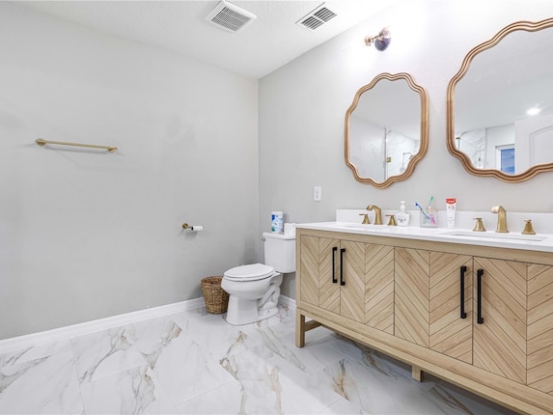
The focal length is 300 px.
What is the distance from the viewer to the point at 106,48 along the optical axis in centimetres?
233

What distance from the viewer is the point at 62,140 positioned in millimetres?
2160

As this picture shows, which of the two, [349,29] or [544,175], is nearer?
[544,175]

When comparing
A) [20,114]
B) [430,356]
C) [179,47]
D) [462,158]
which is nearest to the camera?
[430,356]

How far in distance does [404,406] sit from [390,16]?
2.31 metres

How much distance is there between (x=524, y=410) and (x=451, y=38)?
1.83 m

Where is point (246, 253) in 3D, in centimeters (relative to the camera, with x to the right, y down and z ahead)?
(-32, 49, 315)

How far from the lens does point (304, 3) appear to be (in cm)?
199

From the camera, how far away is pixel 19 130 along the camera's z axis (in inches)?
79.2

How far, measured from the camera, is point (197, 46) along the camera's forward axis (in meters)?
2.55

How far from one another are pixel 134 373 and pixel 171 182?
1.53m

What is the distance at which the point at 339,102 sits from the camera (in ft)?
7.73

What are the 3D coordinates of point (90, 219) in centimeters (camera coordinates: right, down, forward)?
(-143, 9, 227)

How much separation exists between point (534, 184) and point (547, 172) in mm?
74

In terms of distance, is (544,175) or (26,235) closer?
(544,175)

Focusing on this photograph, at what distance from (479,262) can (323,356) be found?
44.4 inches

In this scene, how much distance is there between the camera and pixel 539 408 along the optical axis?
105cm

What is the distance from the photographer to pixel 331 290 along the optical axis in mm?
1815

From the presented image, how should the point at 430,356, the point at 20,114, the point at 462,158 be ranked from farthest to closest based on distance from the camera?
the point at 20,114
the point at 462,158
the point at 430,356

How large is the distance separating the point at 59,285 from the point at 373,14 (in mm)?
2968

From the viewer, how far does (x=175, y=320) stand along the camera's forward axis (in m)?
2.47

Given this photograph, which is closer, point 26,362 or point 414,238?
point 414,238

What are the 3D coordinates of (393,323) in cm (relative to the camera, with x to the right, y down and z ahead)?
(58, 58, 149)
